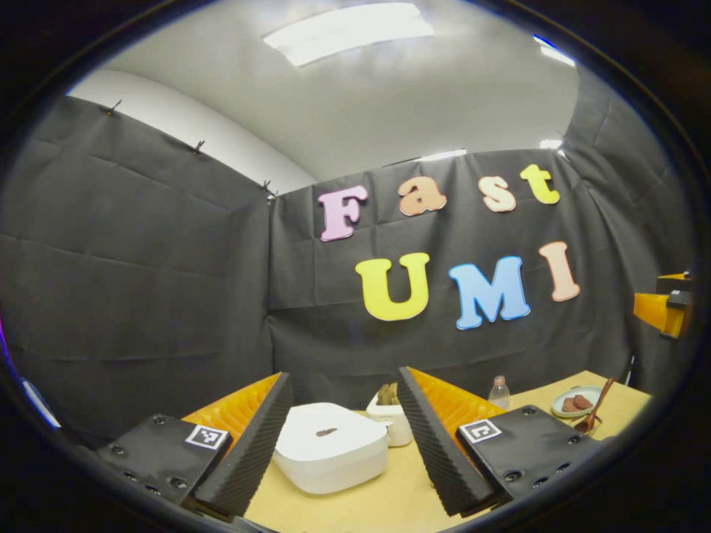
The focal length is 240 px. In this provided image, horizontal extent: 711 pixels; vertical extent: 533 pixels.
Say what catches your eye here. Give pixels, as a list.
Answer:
- table (381,503)
- closed white rice cooker (330,457)

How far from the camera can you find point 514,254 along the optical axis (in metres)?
0.927

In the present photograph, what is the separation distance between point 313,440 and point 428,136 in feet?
11.214

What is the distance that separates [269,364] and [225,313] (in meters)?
0.427

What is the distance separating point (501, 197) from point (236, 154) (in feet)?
8.832

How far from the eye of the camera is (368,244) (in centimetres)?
120.4

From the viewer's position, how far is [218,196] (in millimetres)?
1145

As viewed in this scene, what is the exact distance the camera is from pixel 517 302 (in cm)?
86.3

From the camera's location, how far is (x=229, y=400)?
9.3cm

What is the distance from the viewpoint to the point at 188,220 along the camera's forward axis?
0.929m

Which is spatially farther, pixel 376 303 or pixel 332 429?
pixel 376 303

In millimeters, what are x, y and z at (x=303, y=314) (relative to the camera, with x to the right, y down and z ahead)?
(-275, 289, 1209)

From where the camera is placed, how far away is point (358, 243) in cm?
122.9

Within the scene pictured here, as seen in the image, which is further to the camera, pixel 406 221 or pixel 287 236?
pixel 287 236

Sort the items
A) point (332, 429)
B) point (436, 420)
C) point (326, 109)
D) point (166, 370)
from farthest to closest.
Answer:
point (326, 109) → point (166, 370) → point (332, 429) → point (436, 420)

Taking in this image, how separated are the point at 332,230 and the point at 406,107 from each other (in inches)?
86.07

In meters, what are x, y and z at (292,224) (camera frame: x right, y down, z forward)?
(-0.400, -0.304, 1.442)

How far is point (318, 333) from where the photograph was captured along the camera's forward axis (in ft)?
3.753
